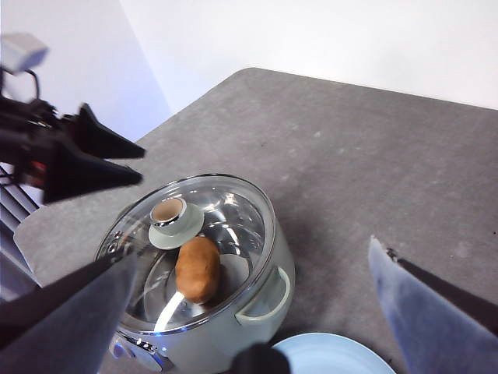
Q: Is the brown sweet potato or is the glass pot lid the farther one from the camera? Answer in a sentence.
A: That's the glass pot lid.
